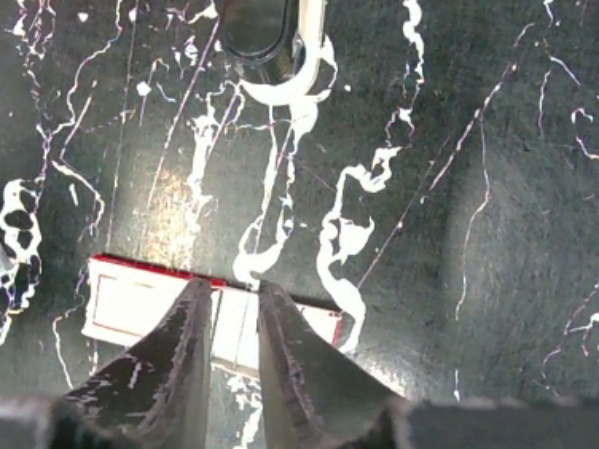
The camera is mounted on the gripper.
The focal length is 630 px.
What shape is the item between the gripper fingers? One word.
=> Rectangular
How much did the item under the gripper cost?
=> Can't tell from the photo.
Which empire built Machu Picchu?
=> The Inca Empire
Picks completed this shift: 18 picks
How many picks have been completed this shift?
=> 18 picks have been completed this shift.
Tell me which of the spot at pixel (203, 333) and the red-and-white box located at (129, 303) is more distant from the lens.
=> red-and-white box located at (129, 303)
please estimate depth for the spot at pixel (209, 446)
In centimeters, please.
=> 31.1
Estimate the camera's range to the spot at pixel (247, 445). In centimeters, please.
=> 30.8
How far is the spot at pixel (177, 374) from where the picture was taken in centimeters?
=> 8.9
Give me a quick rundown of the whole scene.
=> Looking down at a dark green-black marbled surface with white veins. A flat white item with red edges sits under two dark gripper fingers, and a shiny dark object with a pale rim is partly visible at the top. There are some light reflections on the surface.
